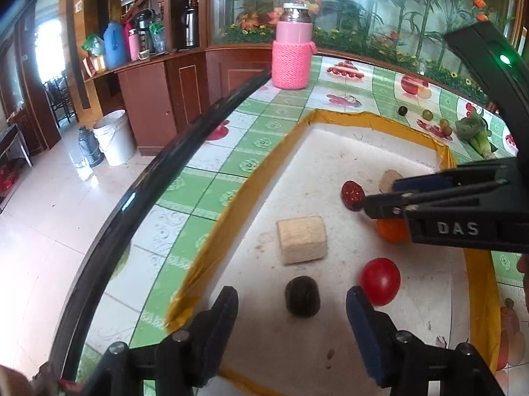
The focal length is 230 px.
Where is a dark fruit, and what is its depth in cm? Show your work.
Pixel: (302, 295)
Edges: (298, 276), (305, 318)
Size in the image = √((305 - 298)² + (318 - 276)²) = 43 px
Real size ≈ 2.7 cm
Distance = focal length · real size / size in the image = 230 · 2.7 / 43 = 14.4 cm
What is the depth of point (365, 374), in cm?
11.9
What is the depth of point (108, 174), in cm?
130.5
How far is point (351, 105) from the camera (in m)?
0.37
